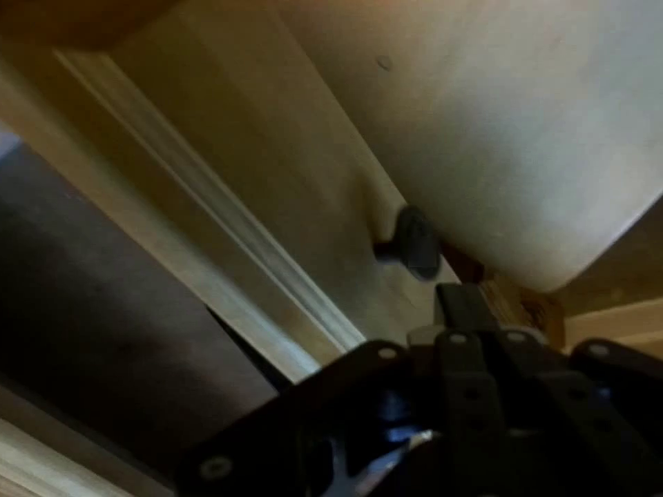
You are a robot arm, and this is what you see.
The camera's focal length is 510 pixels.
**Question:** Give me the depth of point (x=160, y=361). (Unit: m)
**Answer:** 0.36 m.

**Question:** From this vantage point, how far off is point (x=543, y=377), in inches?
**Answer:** 4 in.

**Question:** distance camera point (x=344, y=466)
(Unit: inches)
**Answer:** 4 in.

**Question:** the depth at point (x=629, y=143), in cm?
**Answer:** 37 cm.

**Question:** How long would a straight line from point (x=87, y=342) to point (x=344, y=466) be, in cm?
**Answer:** 31 cm.

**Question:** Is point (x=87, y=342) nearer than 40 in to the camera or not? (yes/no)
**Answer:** Yes.

